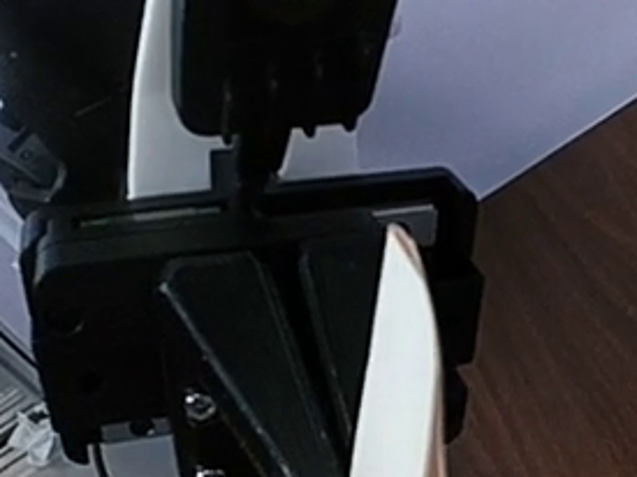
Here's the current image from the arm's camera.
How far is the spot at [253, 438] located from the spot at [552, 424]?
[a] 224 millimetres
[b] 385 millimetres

b

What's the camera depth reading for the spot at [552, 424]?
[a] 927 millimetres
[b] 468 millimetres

b

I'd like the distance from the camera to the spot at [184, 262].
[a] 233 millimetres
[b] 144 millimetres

b

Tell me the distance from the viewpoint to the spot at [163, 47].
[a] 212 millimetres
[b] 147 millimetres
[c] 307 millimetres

b

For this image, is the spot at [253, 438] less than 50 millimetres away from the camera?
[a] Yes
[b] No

b

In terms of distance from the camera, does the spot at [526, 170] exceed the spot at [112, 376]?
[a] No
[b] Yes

b

